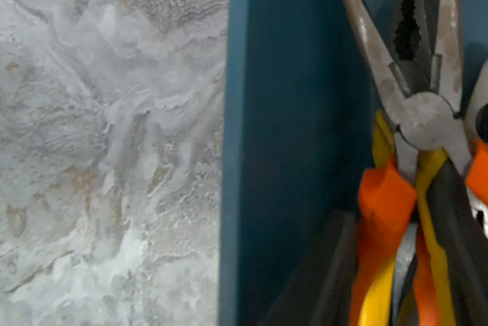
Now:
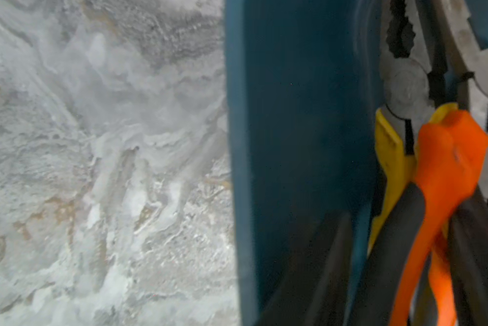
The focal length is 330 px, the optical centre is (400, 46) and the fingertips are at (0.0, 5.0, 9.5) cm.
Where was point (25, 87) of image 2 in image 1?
[42, 62]
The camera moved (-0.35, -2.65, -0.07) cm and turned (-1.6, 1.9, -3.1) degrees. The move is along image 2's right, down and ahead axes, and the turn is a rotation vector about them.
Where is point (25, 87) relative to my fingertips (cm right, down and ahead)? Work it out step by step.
In image 1: (42, 62)
Lens distortion: small
Without the rotation = (42, 62) rotated by (1.6, -1.9, 3.1) degrees = (17, 33)
Disparity in y = 33 − 87 = -54 px
Pixels from centre = 33 − 46 = -13 px
Depth = (focal length × move down − pixels from centre × move ahead) / disparity = (330 × (-2.65) − (-13) × (-0.07)) / (-54) = (-874.5 − 0.91) / (-54) = -875.41 / (-54) = 16.2 cm
Right of the camera = (x − centre x) × depth / focal length = (25 − 400) × 16.2 / 330 = -18.4 cm
Down from the camera = (y − centre y) × depth / focal length = (87 − 46) × 16.2 / 330 = 2.0 cm
From the fingertips = (right, down, depth) − fingertips = (-18.4, 2.0, 16.2) − (0.0, 5.0, 9.5) = (-18.4, -3.0, 6.7) cm
Would closing now pinch that exact spot? no
